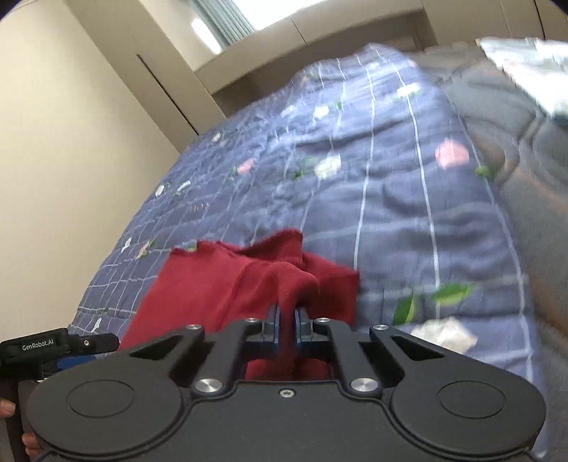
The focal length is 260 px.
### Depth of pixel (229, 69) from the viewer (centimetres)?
It's roughly 132.1 centimetres from the lens.

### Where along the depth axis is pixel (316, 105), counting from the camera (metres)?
Maybe 0.576 metres.

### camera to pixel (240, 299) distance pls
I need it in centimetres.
It's roughly 19.0 centimetres from the lens.

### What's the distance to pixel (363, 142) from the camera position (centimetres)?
Maybe 35.7 centimetres.

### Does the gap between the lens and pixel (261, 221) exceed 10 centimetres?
Yes

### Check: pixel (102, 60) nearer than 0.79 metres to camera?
No

